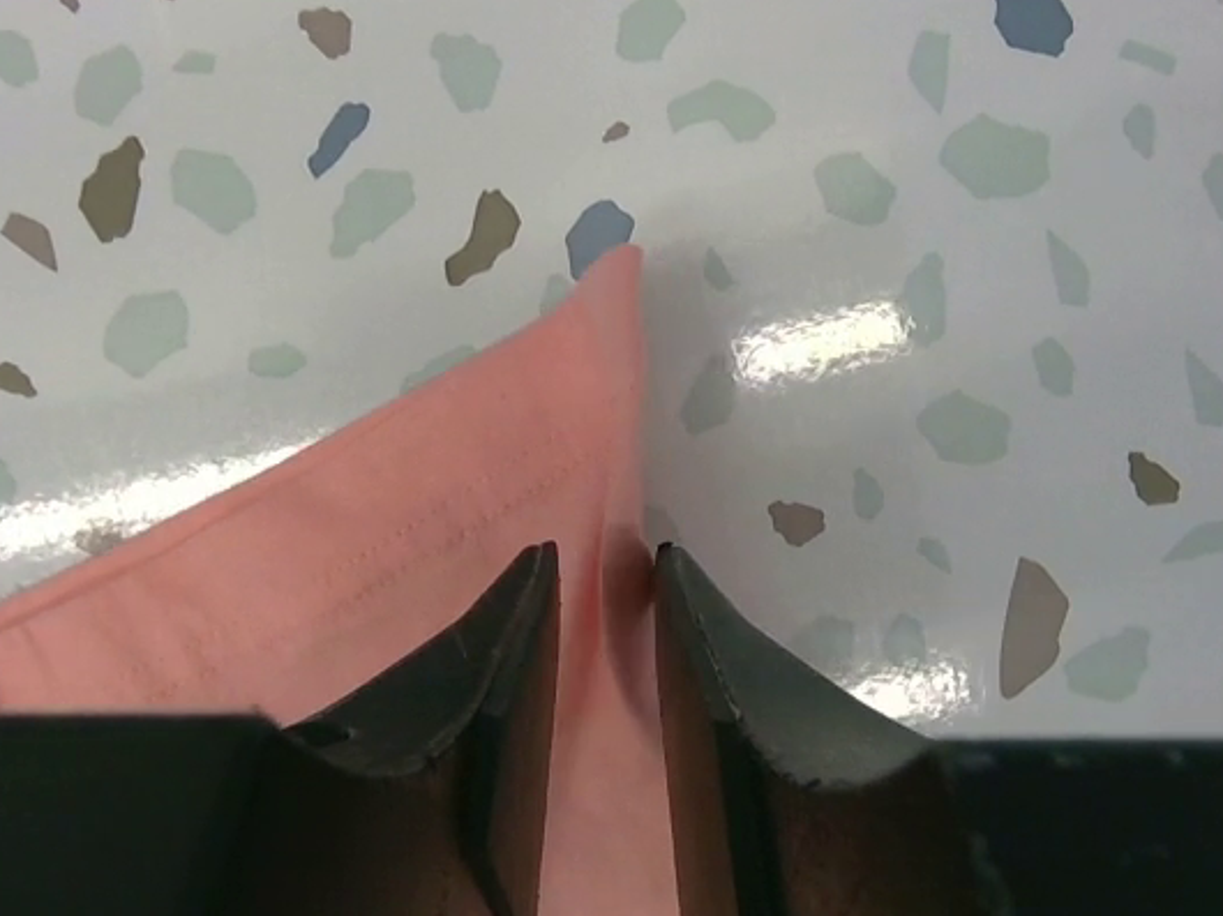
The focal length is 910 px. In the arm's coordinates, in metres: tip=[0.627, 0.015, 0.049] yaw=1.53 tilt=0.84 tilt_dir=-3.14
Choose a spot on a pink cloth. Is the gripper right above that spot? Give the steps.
Pink cloth: at (273, 596)
Where the gripper would land: (611, 546)
Error right in the picture ≈ -0.067 m
Error up in the picture ≈ -0.010 m
Picture right, in the arm's axes = (cos(yaw), sin(yaw)) = (cos(1.53), sin(1.53)) = (0.041, 0.999)
Picture up, in the arm's axes = (-sin(yaw), cos(yaw)) = (-0.999, 0.041)
Move = error right · picture right + error up · picture up = -0.067 · (0.041, 0.999) + (-0.010) · (-0.999, 0.041) = (0.007, -0.067) m
Goal = tip + move = (0.627, 0.015) + (0.007, -0.067) = (0.634, -0.052) m
Length of the move = √(0.007² + (-0.067)²) = 0.067 m
Lined up (within 0.02 m)? 0.067 ≥ 0.02, so no
